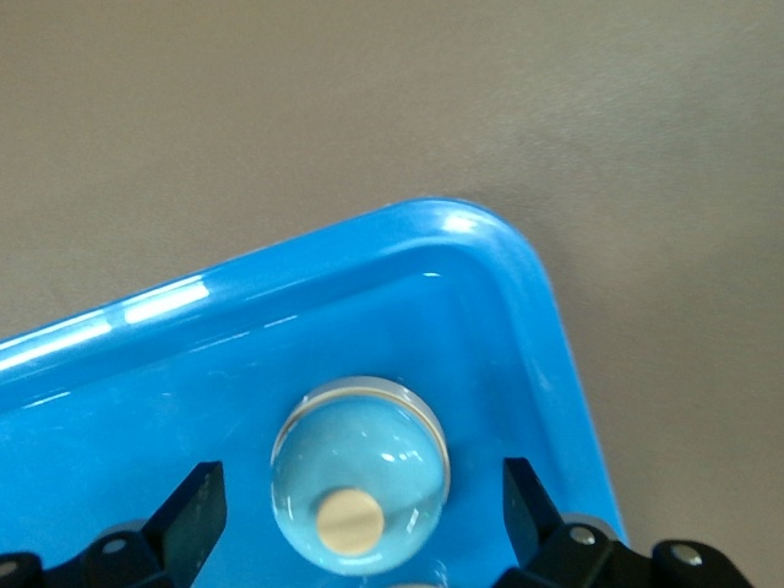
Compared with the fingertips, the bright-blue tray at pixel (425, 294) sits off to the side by two centimetres right.
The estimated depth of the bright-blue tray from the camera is seventeen centimetres.
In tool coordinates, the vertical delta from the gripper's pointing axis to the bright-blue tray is six centimetres up.
